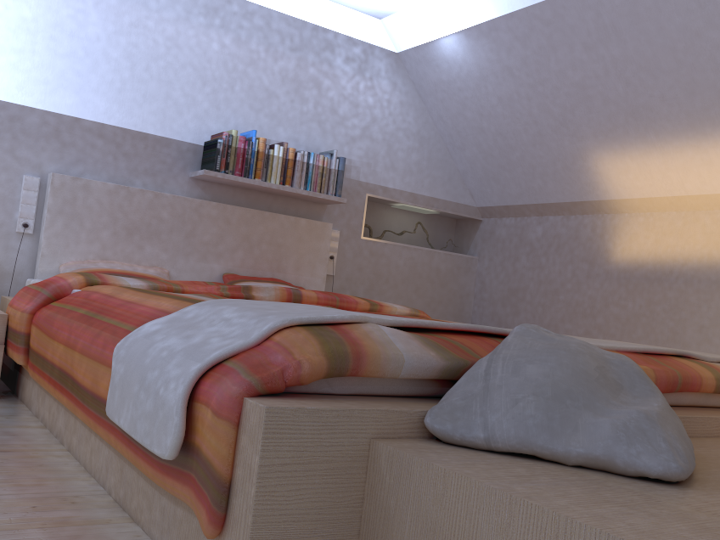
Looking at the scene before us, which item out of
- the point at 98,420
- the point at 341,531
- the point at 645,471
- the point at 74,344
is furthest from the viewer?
the point at 74,344

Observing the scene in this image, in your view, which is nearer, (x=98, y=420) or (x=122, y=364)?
(x=122, y=364)

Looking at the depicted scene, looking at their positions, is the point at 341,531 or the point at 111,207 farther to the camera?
the point at 111,207

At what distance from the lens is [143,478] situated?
166 centimetres

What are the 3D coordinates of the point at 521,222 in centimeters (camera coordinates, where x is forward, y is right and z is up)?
(514, 111, 33)

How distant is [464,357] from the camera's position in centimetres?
155

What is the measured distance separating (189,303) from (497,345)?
31.6 inches

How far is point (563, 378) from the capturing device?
4.61ft

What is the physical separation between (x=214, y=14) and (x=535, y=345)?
340 centimetres

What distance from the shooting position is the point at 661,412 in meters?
1.37

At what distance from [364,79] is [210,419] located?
390 cm

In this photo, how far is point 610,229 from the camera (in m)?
4.51

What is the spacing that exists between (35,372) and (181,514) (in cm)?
140

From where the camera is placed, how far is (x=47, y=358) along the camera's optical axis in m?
2.46

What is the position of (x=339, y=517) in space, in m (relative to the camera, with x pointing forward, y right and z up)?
(1.30, -0.04, -0.43)

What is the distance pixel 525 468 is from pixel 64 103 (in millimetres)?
3426

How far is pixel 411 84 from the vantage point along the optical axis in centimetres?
509

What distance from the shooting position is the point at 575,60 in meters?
4.01

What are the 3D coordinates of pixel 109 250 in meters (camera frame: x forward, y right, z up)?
(3.95, -1.30, 0.10)

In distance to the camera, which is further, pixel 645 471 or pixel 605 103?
pixel 605 103

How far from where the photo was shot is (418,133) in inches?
202

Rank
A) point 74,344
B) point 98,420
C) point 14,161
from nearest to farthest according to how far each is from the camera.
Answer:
point 98,420
point 74,344
point 14,161

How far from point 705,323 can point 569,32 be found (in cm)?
168
